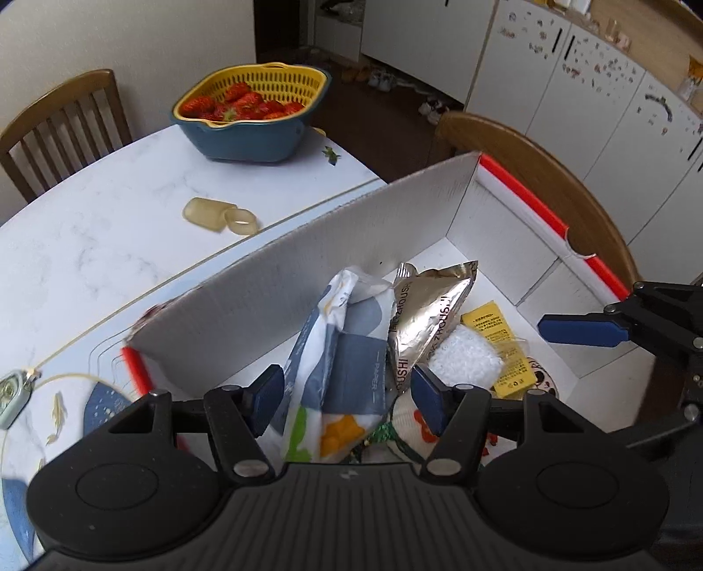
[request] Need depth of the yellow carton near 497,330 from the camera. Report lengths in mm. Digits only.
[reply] 221
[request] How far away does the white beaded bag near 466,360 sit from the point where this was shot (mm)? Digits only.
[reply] 197
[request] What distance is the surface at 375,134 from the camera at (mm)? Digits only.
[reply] 1715
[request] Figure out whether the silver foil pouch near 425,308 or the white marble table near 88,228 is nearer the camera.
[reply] silver foil pouch
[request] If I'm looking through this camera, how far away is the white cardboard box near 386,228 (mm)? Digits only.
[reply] 231
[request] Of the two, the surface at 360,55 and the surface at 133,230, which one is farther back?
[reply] surface at 360,55
